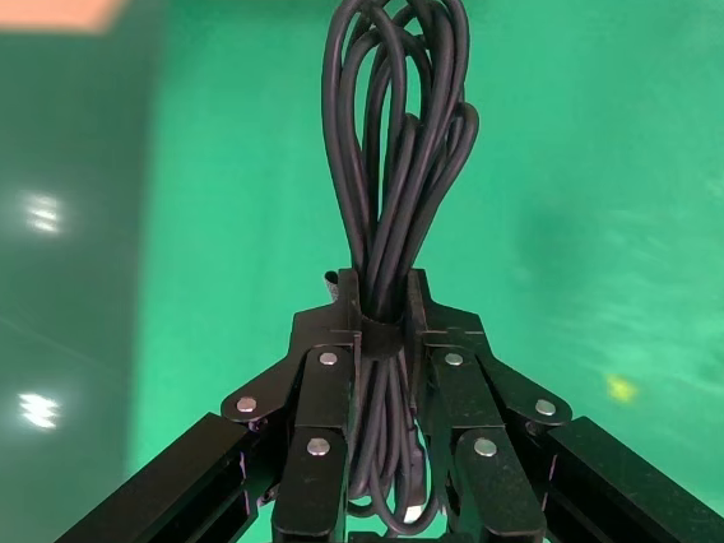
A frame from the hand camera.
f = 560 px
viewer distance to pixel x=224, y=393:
41.0 cm
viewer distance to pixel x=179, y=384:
42.6 cm
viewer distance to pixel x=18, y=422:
51.9 cm
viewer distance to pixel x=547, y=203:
29.7 cm
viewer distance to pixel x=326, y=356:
12.2 cm
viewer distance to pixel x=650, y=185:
27.6 cm
